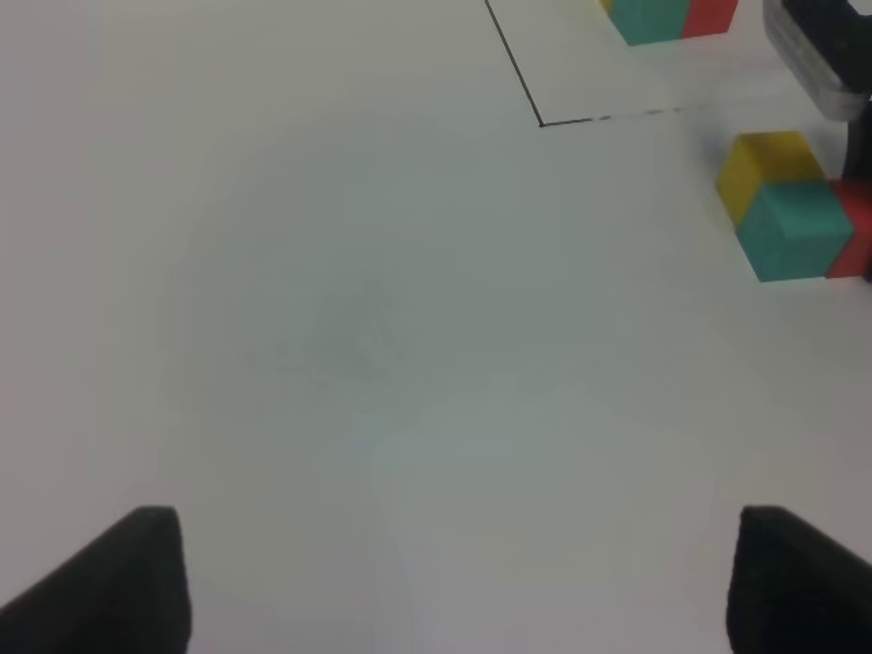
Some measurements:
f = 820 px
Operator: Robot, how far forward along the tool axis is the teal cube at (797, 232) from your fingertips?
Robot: 12.7 in
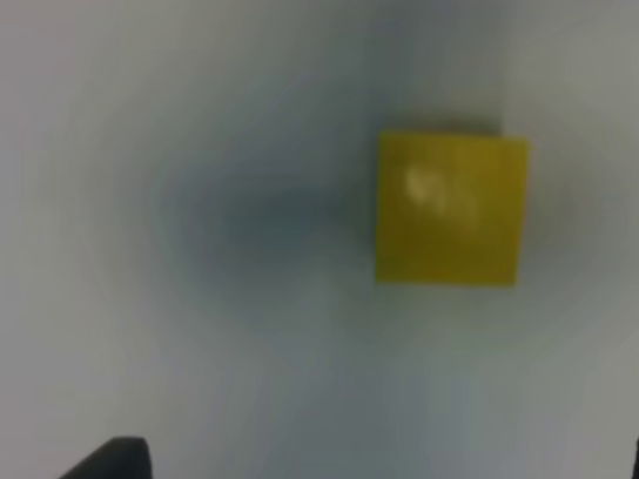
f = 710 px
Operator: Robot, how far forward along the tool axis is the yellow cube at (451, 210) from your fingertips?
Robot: 3.4 in
